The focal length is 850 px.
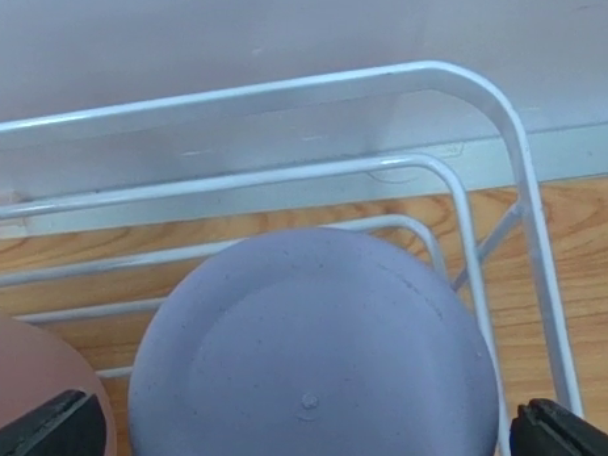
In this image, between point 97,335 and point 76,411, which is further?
point 97,335

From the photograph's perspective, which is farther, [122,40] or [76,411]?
[122,40]

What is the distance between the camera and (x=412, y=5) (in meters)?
0.24

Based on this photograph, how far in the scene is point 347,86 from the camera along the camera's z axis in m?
0.19

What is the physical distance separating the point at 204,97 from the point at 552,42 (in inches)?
5.18

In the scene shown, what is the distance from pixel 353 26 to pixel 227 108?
0.239ft

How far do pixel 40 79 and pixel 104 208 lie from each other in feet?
0.21

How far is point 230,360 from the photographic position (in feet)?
0.44

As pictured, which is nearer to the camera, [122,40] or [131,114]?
[131,114]

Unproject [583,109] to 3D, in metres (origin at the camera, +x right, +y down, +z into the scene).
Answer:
(0.101, -0.042, 0.312)

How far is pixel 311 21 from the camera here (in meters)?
0.25

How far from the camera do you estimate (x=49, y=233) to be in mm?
306

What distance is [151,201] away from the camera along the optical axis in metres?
0.31

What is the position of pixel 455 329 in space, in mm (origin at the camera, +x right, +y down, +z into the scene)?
(24, 16, 135)

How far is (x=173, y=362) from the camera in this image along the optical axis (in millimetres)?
136

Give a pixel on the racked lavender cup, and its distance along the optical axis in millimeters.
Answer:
[314, 404], 132 millimeters

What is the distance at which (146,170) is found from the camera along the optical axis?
1.023 ft

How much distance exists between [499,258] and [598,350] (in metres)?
0.04
